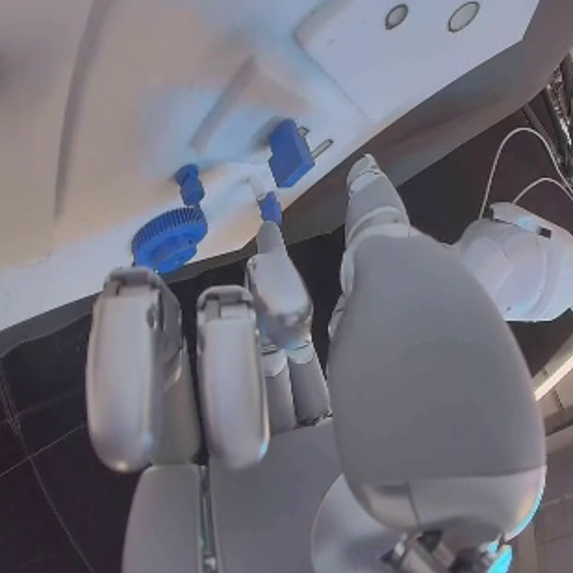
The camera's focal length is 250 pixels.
Give the pixel coordinates of the blue gear.
173,238
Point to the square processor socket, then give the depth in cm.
No square processor socket visible.
